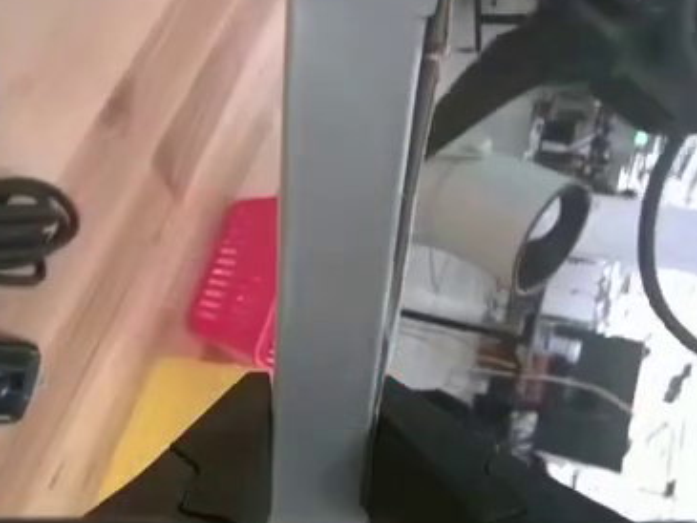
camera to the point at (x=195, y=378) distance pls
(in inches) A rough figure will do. 13 inches.
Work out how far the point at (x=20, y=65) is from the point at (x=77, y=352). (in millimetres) 132 millimetres.
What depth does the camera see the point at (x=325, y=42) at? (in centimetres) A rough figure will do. 7 centimetres.
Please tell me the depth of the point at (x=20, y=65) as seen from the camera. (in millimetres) 220 millimetres.
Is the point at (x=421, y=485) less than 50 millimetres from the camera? No.
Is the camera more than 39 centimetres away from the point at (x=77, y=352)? No.
